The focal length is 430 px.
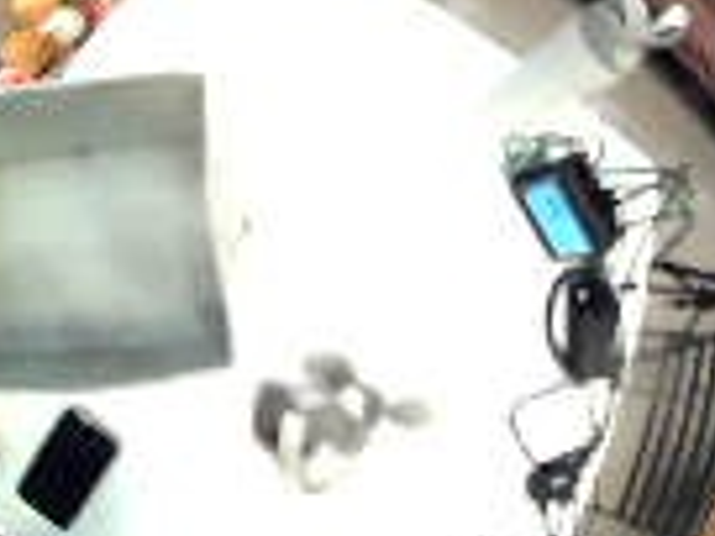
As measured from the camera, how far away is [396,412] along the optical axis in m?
0.512

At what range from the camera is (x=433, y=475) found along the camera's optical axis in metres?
0.523

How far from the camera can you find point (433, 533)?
52.1cm

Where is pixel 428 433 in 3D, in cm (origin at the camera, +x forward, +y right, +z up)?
(52.5, 8.9, -21.3)

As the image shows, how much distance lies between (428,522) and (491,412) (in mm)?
172

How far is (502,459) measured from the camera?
55.7cm

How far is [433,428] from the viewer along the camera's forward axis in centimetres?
52.7

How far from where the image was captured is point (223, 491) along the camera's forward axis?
439 millimetres

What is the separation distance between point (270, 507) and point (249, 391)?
0.478ft

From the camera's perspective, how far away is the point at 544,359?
591 mm

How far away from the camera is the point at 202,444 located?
0.437 metres

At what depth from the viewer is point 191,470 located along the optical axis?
43.0cm

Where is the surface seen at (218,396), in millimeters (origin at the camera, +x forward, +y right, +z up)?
(448, -147, -146)

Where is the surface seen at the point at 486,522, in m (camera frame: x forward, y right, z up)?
(0.547, 0.182, -0.378)
